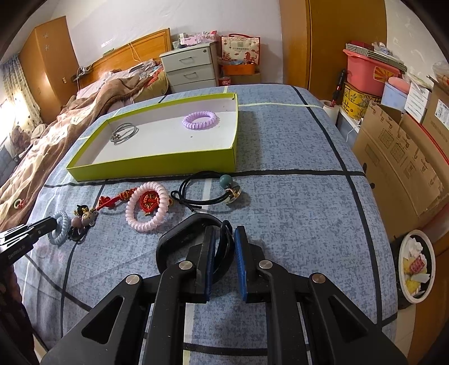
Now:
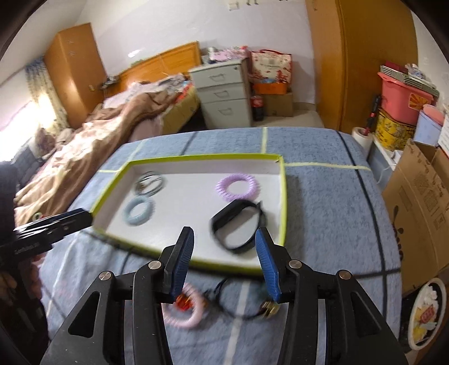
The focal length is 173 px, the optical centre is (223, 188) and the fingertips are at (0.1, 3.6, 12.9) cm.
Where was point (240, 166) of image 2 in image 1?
[202, 106]
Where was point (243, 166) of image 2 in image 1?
[205, 106]
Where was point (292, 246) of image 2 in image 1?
[248, 151]
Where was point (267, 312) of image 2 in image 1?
[230, 196]
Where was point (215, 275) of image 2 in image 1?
[180, 178]
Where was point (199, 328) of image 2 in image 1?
[166, 228]
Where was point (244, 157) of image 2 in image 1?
[206, 98]
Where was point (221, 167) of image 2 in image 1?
[187, 110]
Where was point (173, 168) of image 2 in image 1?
[145, 117]
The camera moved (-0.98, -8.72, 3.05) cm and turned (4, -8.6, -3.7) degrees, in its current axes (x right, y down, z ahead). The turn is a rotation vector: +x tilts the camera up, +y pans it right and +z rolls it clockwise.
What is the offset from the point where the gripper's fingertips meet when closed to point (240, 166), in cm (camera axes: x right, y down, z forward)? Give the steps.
Same point in image 1: (202, 106)
Lens distortion: too large to triangulate
Estimated depth ≈ 24.6 cm
Right of the camera = (x - centre x) * depth / focal length = (240 - 223) * 24.6 / 173 = 2.4 cm
Down from the camera = (y - centre y) * depth / focal length = (166 - 188) * 24.6 / 173 = -3.1 cm
From the fingertips = (right, down, depth) - fingertips = (2.4, -3.1, 24.6) - (0.1, 3.6, 12.9) = (2.3, -6.7, 11.7) cm
If I closed now, would that point be between the fingertips? no
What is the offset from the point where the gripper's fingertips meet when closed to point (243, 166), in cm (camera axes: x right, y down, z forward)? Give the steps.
Same point in image 1: (205, 106)
Lens distortion: too large to triangulate
Estimated depth ≈ 24.5 cm
Right of the camera = (x - centre x) * depth / focal length = (243 - 223) * 24.5 / 173 = 2.8 cm
Down from the camera = (y - centre y) * depth / focal length = (166 - 188) * 24.5 / 173 = -3.1 cm
From the fingertips = (right, down, depth) - fingertips = (2.8, -3.1, 24.5) - (0.1, 3.6, 12.9) = (2.7, -6.7, 11.6) cm
If I closed now, would that point be between the fingertips? no
